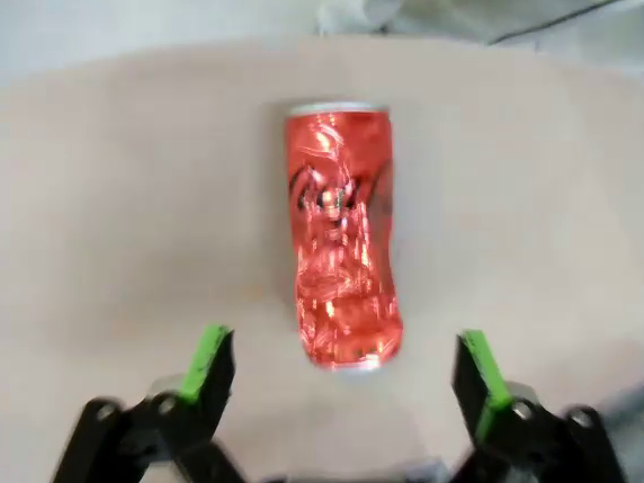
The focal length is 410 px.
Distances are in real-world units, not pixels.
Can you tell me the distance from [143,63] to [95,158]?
59 millimetres

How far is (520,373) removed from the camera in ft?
0.927

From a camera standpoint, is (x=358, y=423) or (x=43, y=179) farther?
(x=358, y=423)

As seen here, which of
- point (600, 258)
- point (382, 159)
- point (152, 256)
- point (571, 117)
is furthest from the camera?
point (600, 258)

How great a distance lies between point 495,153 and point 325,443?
225 millimetres

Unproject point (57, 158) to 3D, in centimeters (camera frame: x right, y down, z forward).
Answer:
(-15.0, -4.7, 19.5)

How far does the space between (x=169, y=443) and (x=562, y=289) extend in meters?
0.289

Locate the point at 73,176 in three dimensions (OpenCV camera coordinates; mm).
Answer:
(-140, -37, 199)

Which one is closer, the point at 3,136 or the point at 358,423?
the point at 3,136

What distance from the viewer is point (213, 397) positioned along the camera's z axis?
0.112 meters

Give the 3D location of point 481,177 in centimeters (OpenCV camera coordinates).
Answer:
(10.0, -4.0, 24.1)

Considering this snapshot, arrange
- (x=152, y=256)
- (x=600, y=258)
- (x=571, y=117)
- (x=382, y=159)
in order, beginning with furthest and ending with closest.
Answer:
(x=600, y=258) → (x=571, y=117) → (x=152, y=256) → (x=382, y=159)

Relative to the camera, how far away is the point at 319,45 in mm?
209

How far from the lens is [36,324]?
8.24 inches

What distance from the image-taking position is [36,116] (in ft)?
0.614

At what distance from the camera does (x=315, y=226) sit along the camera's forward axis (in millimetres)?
181

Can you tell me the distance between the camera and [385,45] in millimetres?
215

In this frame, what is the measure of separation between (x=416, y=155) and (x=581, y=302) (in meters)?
0.189

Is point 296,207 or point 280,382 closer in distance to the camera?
point 296,207

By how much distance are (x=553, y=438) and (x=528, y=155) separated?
211mm

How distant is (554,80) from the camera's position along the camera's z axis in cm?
23.7

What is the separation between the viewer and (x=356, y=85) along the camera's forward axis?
0.217m
